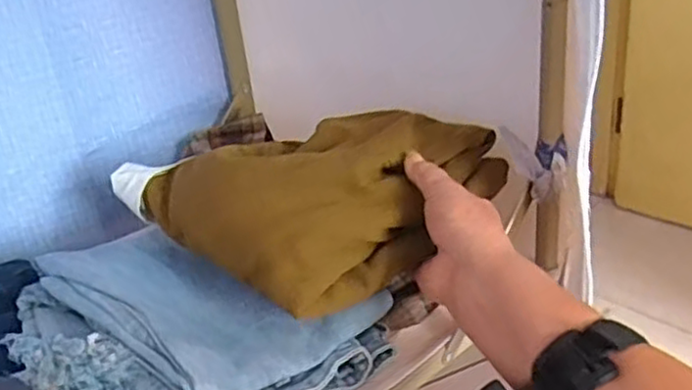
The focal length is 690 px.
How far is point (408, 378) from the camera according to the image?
53.1cm

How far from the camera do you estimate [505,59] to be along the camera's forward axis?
0.583 metres

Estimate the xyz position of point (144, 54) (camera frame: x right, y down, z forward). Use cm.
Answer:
(-22.7, -15.8, 78.2)

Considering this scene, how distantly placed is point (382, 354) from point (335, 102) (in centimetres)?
30.5

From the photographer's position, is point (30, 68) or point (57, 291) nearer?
point (57, 291)

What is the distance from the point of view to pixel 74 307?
520 millimetres

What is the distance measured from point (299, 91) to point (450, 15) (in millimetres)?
219

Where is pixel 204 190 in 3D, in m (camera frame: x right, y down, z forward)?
(-0.112, -0.004, 0.551)

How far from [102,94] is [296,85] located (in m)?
0.212

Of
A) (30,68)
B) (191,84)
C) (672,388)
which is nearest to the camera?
(672,388)

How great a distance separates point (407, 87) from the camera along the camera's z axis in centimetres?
66.9

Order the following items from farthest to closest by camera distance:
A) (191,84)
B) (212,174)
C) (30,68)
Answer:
1. (191,84)
2. (30,68)
3. (212,174)

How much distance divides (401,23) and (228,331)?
0.325 meters

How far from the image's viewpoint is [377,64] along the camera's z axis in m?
0.683

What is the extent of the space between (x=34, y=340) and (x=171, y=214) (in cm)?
14.8

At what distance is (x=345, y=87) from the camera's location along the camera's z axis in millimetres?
718

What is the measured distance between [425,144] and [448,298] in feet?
0.481

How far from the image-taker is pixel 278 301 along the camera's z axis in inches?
18.92

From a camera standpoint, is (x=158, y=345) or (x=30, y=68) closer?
(x=158, y=345)

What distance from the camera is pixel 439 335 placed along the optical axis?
55.5 centimetres

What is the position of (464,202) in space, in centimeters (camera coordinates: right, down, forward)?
(8.2, 0.5, 48.4)

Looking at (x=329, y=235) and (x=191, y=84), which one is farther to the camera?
(x=191, y=84)

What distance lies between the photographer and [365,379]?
50.9 cm
